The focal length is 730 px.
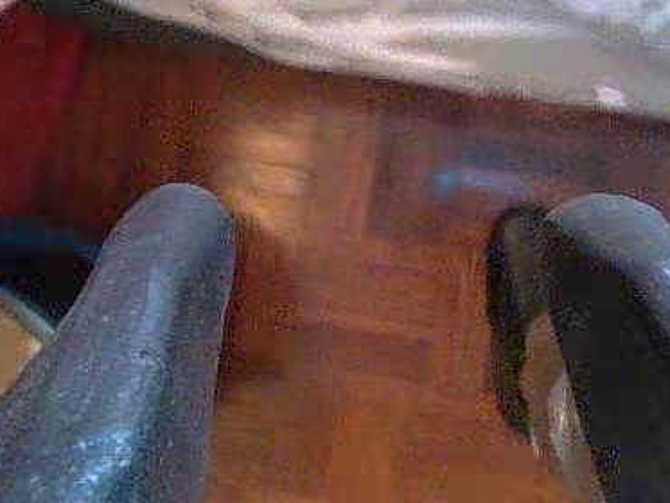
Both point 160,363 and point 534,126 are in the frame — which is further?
point 534,126

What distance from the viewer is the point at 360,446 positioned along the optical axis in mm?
671

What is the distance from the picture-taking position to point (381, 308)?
65.0 cm

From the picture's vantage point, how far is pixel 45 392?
61 mm

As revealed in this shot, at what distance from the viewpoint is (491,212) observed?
62.8 centimetres

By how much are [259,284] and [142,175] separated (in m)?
0.144

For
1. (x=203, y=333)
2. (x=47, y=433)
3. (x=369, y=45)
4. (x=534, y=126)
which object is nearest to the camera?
(x=47, y=433)

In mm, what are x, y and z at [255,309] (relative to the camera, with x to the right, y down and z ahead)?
(-72, 51, 659)

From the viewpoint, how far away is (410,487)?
674 millimetres

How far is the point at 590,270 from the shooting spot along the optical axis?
89 mm

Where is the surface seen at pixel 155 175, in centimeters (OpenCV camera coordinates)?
(-16.2, -6.9, 64.6)

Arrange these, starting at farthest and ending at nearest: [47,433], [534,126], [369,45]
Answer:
[534,126] → [369,45] → [47,433]

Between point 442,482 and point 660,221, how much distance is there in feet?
2.043

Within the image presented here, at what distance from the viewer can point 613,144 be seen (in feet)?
2.006

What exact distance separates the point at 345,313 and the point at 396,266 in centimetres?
6.1

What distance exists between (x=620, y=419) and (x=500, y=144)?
55.8 cm

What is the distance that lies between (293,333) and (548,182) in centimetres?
26.1

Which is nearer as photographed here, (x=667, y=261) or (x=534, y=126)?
(x=667, y=261)

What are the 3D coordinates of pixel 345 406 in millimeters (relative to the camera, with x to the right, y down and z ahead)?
(9, 139, 667)

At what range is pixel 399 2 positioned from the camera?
0.290 meters

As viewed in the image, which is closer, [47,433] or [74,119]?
[47,433]

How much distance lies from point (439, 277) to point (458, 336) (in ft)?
0.183

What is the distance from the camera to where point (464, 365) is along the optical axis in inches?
25.67
